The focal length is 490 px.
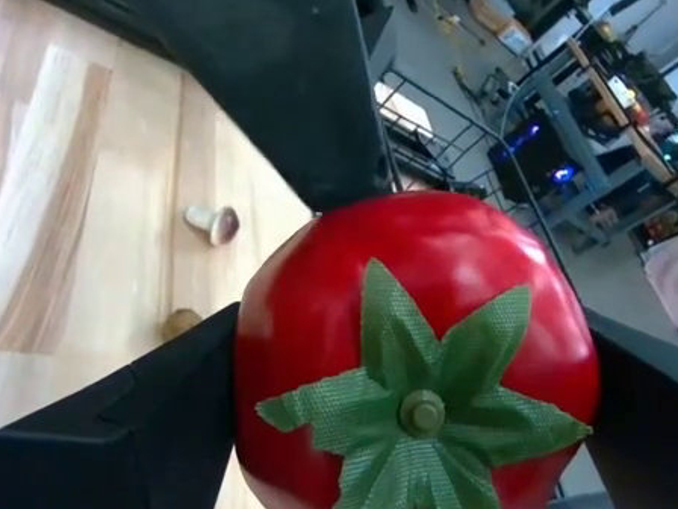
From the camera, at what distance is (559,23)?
4499 mm

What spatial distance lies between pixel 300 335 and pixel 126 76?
389 millimetres

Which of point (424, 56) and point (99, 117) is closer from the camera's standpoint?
point (99, 117)

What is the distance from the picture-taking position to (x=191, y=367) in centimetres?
7.7

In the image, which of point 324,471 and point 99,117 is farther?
point 99,117

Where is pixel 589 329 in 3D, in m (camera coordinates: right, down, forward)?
(0.046, 0.014, 0.087)

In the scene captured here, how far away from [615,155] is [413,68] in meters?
1.42

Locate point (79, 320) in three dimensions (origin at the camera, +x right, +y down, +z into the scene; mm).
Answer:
(-141, 36, 278)

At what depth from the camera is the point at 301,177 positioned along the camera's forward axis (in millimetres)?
65

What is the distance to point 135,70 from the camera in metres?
0.41

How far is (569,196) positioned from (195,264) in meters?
3.25

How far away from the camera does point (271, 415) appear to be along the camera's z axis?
3.02 inches

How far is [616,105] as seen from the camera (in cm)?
294.9

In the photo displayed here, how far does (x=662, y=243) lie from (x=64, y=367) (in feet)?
14.96

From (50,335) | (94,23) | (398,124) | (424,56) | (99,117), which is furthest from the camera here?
(424,56)

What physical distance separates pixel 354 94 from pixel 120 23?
425mm

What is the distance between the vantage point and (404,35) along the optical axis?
354.1cm

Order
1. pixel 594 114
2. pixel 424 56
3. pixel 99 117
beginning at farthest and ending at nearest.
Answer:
pixel 424 56 → pixel 594 114 → pixel 99 117

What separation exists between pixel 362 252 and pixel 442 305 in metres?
0.01

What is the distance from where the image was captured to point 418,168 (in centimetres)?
60.5

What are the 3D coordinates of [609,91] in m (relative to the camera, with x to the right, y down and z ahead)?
(1.725, -1.039, 3.019)

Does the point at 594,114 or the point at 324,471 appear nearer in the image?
the point at 324,471

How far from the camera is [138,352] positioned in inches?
11.40
